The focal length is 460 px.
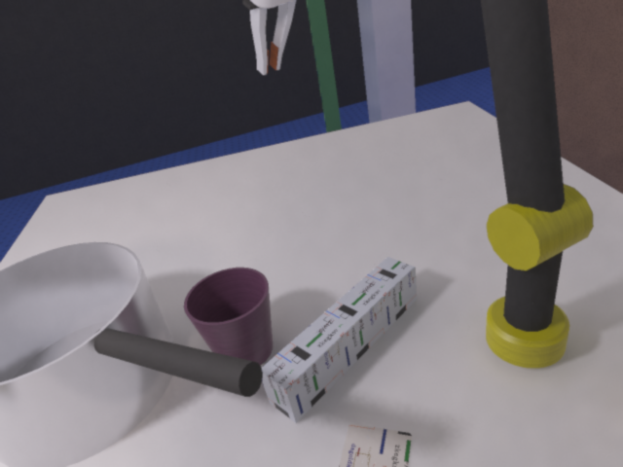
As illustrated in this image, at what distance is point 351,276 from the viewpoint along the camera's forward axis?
574mm

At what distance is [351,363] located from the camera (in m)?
0.456

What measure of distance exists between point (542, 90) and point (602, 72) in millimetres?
1588

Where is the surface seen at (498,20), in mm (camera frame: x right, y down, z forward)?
(125, -142, 311)

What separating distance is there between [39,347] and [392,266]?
42.1cm

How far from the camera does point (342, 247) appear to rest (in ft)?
2.065

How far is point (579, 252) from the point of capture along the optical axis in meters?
0.543

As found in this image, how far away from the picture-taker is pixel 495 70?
1.076 feet

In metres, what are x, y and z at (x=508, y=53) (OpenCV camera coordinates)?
(0.134, -0.123, 0.315)

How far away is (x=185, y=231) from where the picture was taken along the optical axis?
738 millimetres

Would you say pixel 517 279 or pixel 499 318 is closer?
pixel 517 279

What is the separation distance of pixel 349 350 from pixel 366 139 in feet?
1.867

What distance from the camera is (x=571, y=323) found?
45.8 centimetres

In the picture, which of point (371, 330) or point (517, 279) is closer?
point (517, 279)

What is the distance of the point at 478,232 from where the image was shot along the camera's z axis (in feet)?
1.995

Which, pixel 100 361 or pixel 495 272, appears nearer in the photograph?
pixel 100 361

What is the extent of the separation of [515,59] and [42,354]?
56.9 cm
